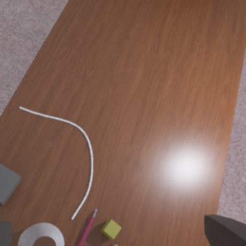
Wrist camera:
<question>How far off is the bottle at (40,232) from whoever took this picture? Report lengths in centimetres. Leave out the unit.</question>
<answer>41.4</answer>
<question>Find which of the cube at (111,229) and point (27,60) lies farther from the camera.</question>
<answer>point (27,60)</answer>
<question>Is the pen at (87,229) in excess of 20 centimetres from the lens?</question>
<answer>yes</answer>
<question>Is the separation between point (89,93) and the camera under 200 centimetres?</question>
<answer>yes</answer>
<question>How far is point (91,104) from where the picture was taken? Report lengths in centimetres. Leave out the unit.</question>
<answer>69.8</answer>
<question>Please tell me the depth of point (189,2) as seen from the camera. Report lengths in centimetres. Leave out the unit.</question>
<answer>92.9</answer>
